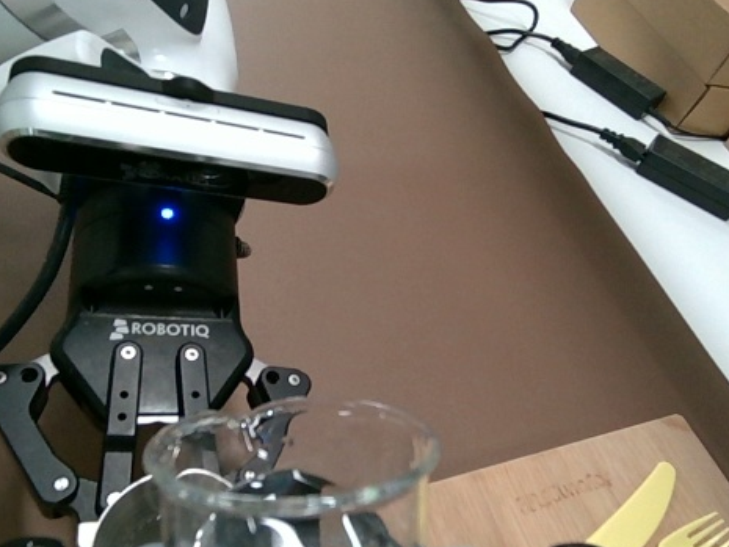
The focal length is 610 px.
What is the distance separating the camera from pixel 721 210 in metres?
0.626

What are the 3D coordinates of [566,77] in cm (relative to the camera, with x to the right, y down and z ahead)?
(24.8, -24.0, 75.1)

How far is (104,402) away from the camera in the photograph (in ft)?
0.769

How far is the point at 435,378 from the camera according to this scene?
40.0 cm

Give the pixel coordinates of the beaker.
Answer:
(290, 536)

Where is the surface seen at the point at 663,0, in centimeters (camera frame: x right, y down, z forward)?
(35.8, -32.6, 73.5)

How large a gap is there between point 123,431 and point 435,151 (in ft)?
1.360

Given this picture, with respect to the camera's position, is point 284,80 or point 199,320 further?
point 284,80

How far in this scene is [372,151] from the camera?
54.6 cm

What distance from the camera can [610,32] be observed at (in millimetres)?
820

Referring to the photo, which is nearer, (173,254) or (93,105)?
(93,105)

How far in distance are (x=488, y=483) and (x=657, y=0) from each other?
66.8 centimetres

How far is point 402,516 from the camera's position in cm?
11.5

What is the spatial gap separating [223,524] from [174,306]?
17.0cm

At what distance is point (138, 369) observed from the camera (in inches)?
9.63

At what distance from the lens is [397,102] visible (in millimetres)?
608

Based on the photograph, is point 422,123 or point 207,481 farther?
point 422,123

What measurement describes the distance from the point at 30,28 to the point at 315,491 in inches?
8.00
